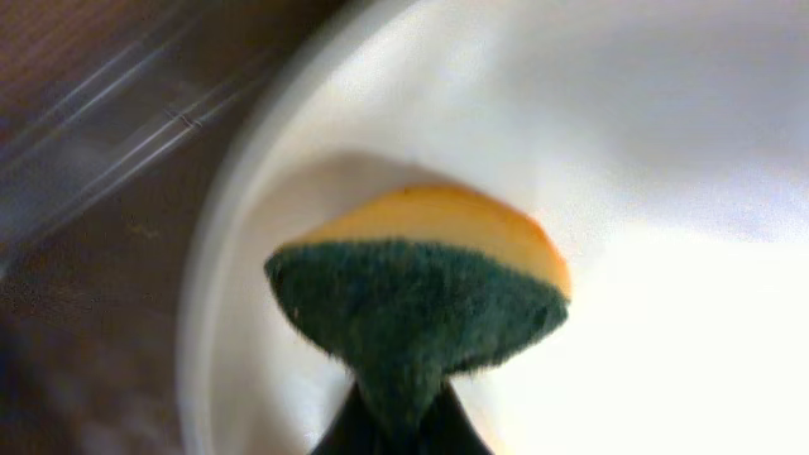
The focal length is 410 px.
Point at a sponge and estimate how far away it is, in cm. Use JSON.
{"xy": [422, 286], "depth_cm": 7.0}
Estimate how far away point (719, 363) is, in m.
0.09
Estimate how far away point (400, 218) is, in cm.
7.8
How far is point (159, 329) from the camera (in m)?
0.11
